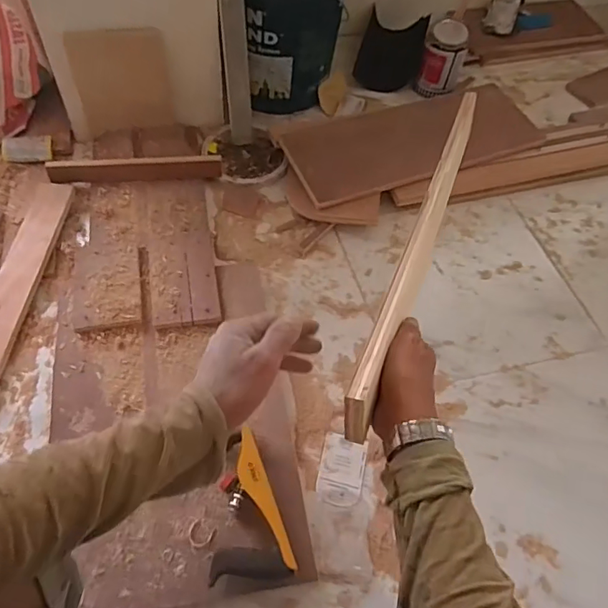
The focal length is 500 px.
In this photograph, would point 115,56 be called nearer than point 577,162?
Yes

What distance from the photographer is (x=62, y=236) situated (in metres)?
0.982

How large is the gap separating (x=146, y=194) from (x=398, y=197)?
0.527m

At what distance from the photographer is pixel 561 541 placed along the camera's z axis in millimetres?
746

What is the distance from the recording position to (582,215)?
113.1 centimetres

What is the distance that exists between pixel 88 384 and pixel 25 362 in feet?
0.466

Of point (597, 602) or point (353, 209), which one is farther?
point (353, 209)

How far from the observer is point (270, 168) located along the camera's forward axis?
1.135m

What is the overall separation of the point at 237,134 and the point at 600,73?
3.224 feet

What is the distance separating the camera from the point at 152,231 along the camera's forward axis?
3.261ft

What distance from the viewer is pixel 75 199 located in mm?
1035

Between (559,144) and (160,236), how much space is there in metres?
0.899

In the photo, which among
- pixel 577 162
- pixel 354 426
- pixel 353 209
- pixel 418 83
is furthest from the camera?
pixel 418 83

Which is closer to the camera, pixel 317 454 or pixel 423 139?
pixel 317 454

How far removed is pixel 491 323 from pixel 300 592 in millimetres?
580

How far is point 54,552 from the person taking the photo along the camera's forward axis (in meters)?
0.322

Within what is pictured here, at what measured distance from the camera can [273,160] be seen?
1.146 m

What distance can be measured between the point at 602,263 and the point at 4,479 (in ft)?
3.632

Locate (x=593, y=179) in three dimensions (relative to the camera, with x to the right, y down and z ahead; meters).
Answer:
(0.639, -0.274, 1.187)

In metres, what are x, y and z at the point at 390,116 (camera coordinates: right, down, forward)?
(0.183, -0.407, 1.136)

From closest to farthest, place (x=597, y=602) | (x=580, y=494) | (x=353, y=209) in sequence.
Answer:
(x=597, y=602) → (x=580, y=494) → (x=353, y=209)

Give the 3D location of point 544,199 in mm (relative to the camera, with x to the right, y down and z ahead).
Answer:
(521, -225, 1154)

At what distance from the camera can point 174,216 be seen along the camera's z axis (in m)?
1.025
